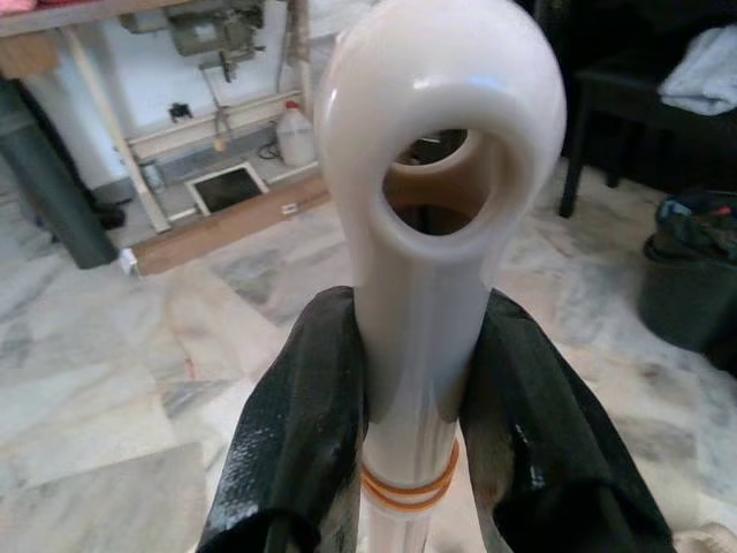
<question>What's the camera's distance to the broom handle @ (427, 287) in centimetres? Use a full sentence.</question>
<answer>The distance between the lens and the broom handle @ (427, 287) is 6.4 centimetres.</answer>
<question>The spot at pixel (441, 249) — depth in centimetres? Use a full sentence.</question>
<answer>Measured from the camera, the spot at pixel (441, 249) is 6.1 centimetres away.</answer>
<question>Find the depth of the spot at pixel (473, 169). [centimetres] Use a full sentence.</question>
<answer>From the viewpoint of this photo, the spot at pixel (473, 169) is 6.6 centimetres away.</answer>
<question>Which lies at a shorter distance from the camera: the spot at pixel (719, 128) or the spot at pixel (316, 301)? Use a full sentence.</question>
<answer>Of the spot at pixel (719, 128) and the spot at pixel (316, 301), the lower depth value goes to the spot at pixel (316, 301).</answer>
